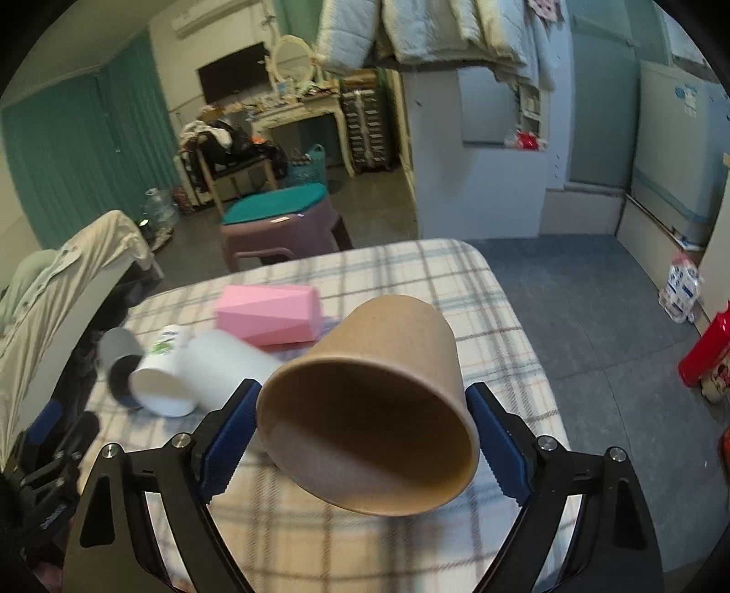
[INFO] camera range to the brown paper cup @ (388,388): 5.9 inches.
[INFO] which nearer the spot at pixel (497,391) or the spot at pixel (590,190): The spot at pixel (497,391).
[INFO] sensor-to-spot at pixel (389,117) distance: 72.8 inches.
